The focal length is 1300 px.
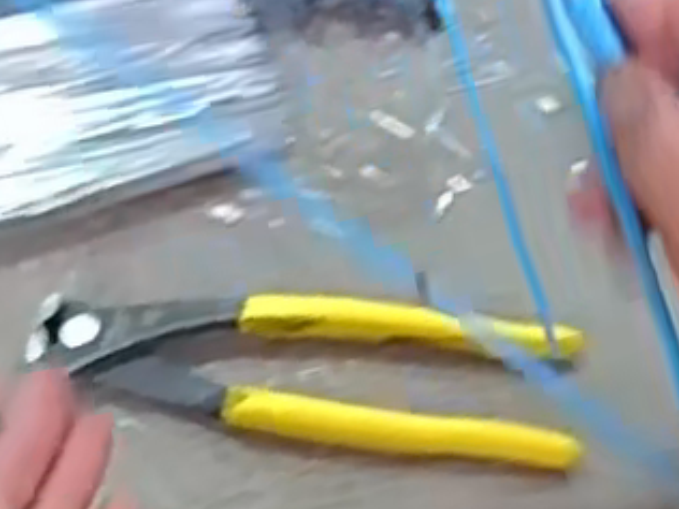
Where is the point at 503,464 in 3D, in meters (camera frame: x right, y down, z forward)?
(0.049, 0.063, 0.388)

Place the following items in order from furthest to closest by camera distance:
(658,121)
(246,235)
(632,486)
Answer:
(246,235), (632,486), (658,121)

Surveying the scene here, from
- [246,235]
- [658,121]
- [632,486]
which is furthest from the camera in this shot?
[246,235]

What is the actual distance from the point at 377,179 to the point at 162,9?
0.102m

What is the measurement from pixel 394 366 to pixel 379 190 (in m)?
0.073

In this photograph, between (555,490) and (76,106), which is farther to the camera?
(76,106)

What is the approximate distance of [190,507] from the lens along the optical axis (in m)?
0.382

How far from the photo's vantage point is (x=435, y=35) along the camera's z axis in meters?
0.493

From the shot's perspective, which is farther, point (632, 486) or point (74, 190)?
point (74, 190)

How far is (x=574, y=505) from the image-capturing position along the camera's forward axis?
0.377 m

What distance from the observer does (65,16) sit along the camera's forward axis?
1.568 feet

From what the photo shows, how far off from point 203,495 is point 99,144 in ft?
0.442

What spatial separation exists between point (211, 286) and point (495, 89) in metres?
0.132

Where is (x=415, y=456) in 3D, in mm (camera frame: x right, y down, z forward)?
(23, 61, 392)

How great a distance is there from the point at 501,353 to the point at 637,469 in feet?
0.194

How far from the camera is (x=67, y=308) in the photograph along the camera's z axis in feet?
1.350

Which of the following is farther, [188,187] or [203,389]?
[188,187]

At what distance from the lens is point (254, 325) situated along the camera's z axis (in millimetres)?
409

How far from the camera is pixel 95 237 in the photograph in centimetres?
43.6

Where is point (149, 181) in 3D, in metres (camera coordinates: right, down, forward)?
(-0.064, -0.025, 0.451)

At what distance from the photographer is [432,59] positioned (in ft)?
1.606

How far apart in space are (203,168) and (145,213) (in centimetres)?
2.7

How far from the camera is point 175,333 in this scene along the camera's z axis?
40.8 cm
